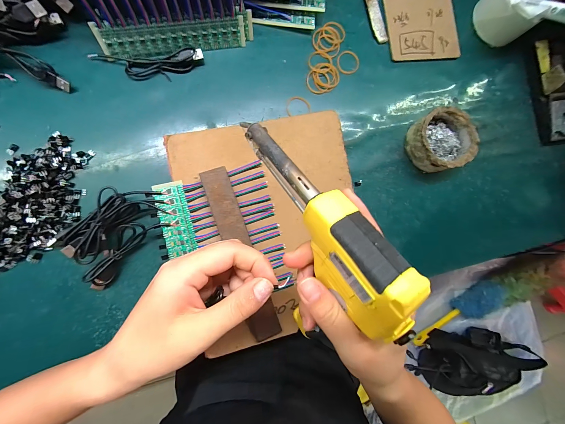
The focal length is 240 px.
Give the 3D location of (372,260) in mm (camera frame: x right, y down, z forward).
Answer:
(48, 26, 128)

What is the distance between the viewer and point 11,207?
25.4 cm

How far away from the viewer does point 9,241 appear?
256 millimetres

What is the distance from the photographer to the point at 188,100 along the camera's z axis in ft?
0.985

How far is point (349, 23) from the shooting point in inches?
13.46

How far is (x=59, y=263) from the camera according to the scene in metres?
0.271

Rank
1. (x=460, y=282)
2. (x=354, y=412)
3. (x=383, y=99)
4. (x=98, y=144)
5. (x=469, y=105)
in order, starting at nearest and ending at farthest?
1. (x=354, y=412)
2. (x=98, y=144)
3. (x=383, y=99)
4. (x=469, y=105)
5. (x=460, y=282)

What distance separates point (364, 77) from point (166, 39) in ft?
0.869

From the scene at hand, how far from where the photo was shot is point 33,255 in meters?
0.267

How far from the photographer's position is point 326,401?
10.36 inches

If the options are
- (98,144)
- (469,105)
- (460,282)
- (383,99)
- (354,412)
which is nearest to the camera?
(354,412)

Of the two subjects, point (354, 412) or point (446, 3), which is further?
point (446, 3)

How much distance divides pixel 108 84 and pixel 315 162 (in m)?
0.267

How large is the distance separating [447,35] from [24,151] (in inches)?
23.27

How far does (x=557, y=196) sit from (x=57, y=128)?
74.3 cm

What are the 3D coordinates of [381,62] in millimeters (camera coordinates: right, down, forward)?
(145, -218, 353)

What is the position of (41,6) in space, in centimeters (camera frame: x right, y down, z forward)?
(-25.5, -21.7, 25.5)

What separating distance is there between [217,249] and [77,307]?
234 mm

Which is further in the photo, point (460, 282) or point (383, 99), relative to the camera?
point (460, 282)

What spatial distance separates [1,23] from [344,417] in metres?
0.546

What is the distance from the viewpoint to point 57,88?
27.9 cm

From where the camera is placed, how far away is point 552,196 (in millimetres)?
410

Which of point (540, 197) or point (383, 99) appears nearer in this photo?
point (383, 99)
